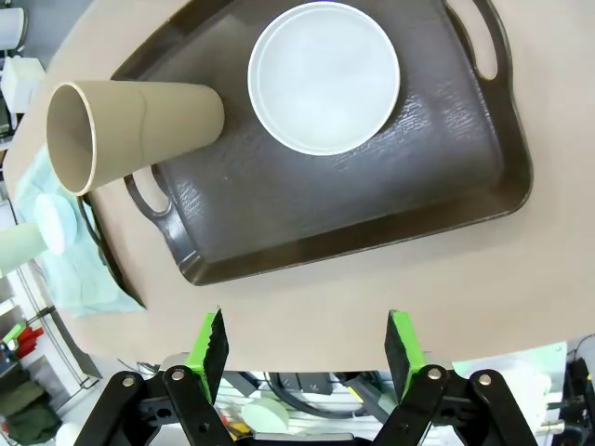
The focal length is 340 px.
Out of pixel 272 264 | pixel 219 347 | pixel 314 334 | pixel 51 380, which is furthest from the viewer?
pixel 51 380

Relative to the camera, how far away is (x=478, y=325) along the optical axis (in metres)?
0.30

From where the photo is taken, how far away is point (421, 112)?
25.1cm

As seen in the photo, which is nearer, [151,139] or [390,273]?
[151,139]

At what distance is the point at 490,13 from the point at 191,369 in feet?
0.88

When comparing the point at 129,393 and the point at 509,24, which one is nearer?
the point at 129,393

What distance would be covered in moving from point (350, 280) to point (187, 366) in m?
0.25

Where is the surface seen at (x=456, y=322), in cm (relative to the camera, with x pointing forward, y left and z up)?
(30.5, -15.9, -9.3)

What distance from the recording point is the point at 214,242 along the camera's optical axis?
1.288 ft

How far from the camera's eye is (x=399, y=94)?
0.25 m

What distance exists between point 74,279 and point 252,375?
44.3cm

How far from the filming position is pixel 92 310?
0.62 metres

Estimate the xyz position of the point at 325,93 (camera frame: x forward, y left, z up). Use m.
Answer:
(0.267, -0.023, 0.114)

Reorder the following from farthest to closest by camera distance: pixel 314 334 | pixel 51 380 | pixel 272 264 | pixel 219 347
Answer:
pixel 51 380 → pixel 314 334 → pixel 272 264 → pixel 219 347

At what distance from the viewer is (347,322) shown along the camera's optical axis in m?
0.36

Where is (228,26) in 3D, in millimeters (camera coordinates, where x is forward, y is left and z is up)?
(288, 70, 201)

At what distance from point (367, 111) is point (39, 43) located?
9.250ft

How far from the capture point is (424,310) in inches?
12.44

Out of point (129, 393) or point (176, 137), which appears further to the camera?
point (176, 137)

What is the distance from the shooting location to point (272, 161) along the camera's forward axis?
1.058 feet

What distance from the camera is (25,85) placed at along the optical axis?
1.63m

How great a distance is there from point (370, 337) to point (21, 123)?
0.80 metres

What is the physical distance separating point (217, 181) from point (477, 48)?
11.28 inches
